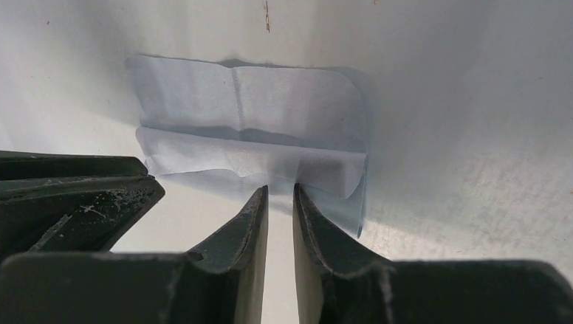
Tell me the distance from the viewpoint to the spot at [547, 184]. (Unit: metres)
0.099 m.
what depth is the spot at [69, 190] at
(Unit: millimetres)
123 mm.
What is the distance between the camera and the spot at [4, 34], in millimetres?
215 mm.
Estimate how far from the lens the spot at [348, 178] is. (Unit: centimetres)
13.3 cm.
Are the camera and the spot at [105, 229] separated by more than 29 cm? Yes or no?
No.
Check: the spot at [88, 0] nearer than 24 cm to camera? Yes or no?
Yes.
